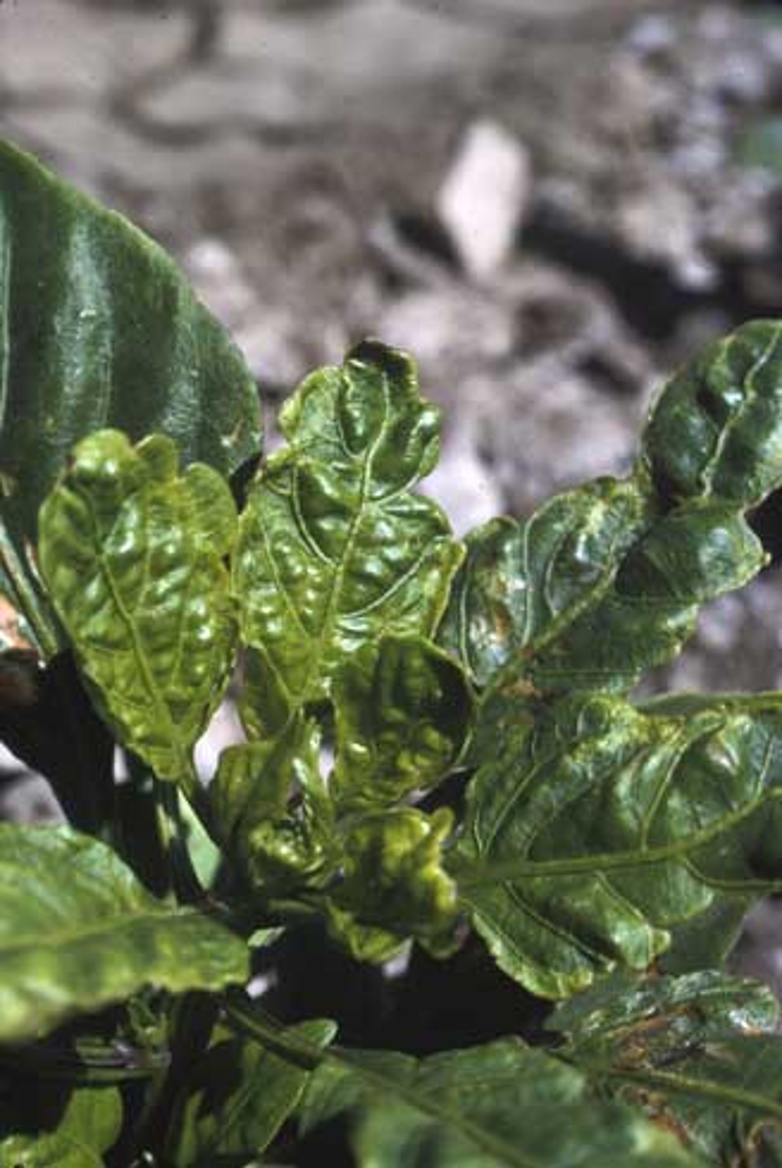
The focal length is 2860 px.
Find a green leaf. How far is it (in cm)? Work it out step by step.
Pixel: (344, 525)
Edges: (296, 706), (382, 349)
Apparent span = √((382 − 296)² + (706 − 349)²) = 367 px
Physical span ≈ 7.5 cm
Distance from the camera = focal length × physical span ÷ apparent span = 2860 × 7.5 ÷ 367 = 58.4 cm
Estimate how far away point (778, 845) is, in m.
0.55
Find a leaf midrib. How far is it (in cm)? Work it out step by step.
Pixel: (606, 859)
Edges: (458, 880), (778, 797)
Apparent span = √((778 − 458)² + (880 − 797)²) = 331 px
Physical span ≈ 6.6 cm
Distance from the camera = focal length × physical span ÷ apparent span = 2860 × 6.6 ÷ 331 = 57.0 cm
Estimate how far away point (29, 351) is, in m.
0.61
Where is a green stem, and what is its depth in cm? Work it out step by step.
Pixel: (175, 845)
Edges: (158, 780), (189, 902)
Apparent span = √((189 − 158)² + (902 − 780)²) = 126 px
Physical span ≈ 2.7 cm
Distance from the camera = focal length × physical span ÷ apparent span = 2860 × 2.7 ÷ 126 = 61.3 cm
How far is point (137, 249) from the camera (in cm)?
61.3
